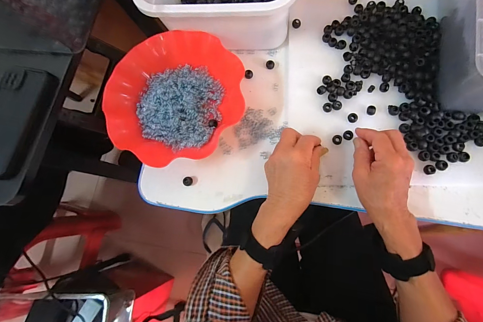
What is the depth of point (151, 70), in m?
0.381
